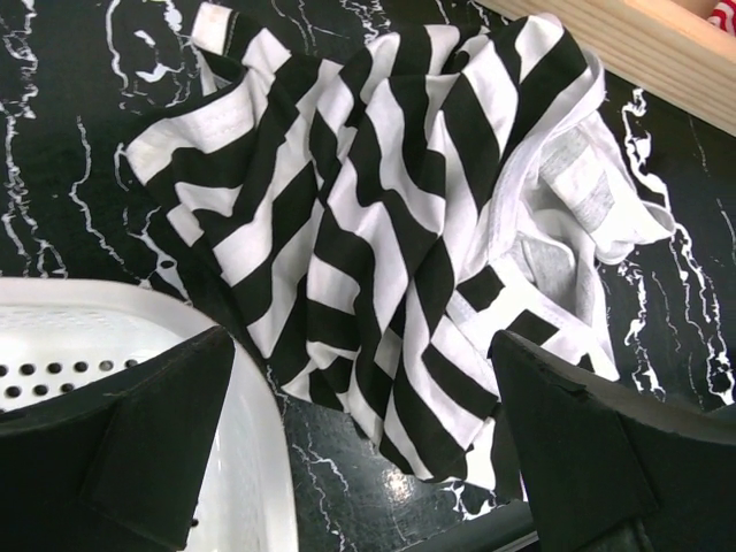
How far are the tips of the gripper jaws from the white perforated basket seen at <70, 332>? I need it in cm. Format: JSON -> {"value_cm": 15.8}
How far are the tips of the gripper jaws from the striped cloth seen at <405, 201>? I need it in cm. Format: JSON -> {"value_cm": 8.7}
